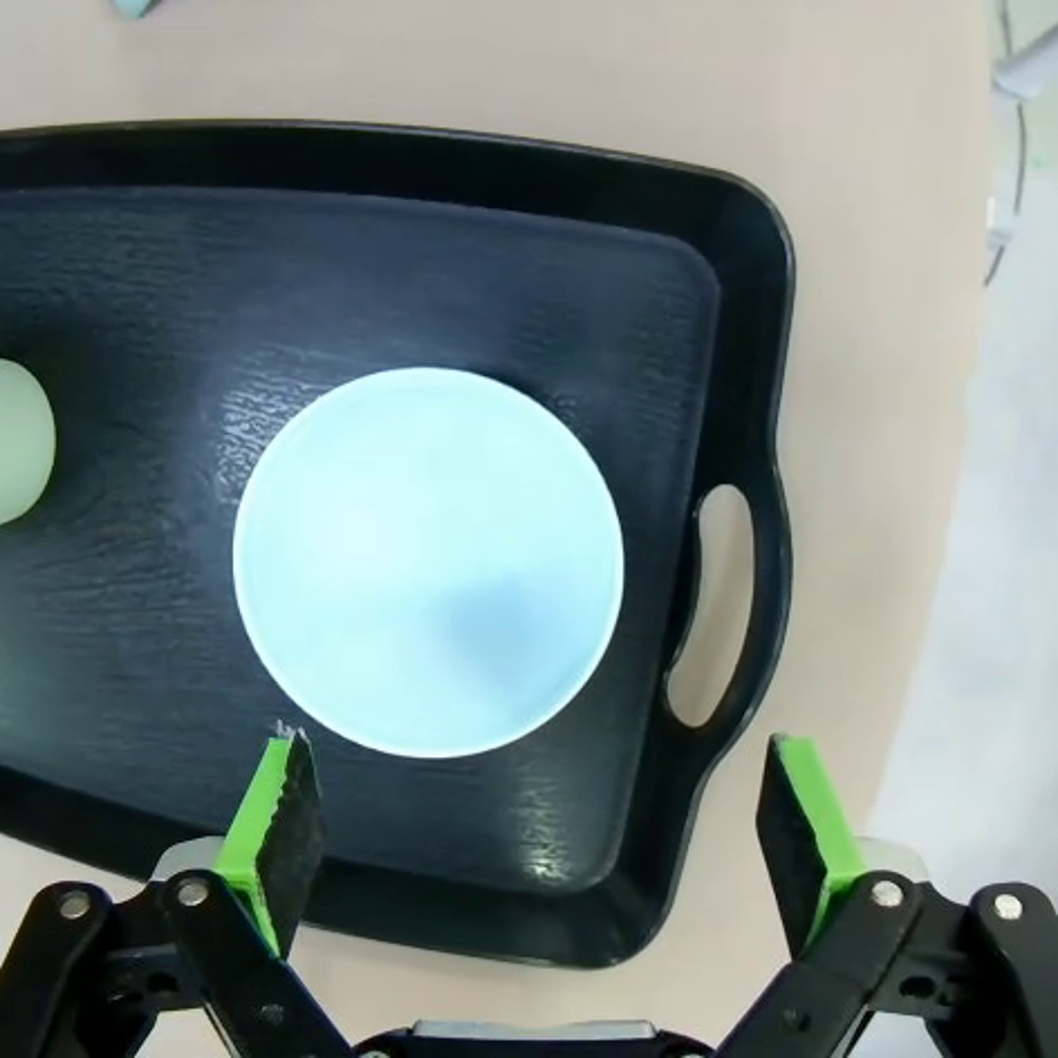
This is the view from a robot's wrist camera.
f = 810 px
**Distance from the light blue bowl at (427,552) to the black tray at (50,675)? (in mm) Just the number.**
186

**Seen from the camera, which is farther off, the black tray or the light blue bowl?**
black tray

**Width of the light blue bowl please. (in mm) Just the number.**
112

